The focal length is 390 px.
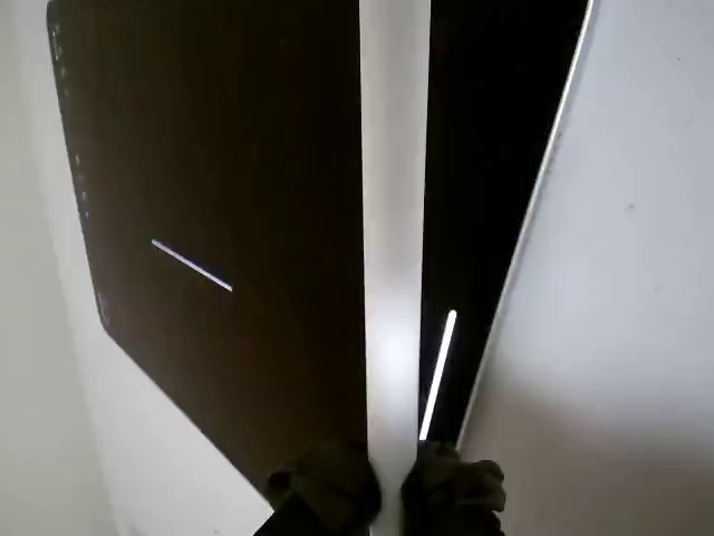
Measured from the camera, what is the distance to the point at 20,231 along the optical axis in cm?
39.1
